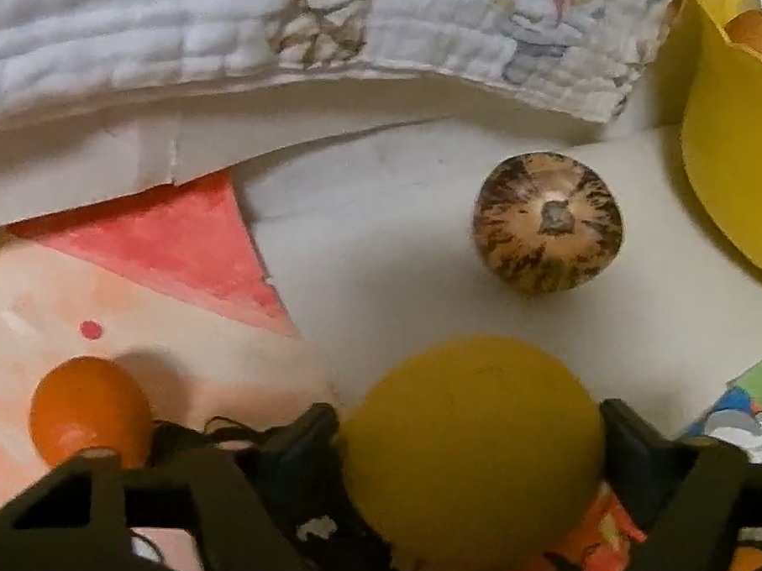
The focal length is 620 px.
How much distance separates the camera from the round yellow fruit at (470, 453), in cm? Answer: 12.5 cm.
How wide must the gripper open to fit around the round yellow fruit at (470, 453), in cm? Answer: I'd put it at 5.7 cm.
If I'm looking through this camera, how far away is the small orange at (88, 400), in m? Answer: 0.126 m.
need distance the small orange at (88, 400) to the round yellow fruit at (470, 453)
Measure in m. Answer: Best guess: 0.091 m.
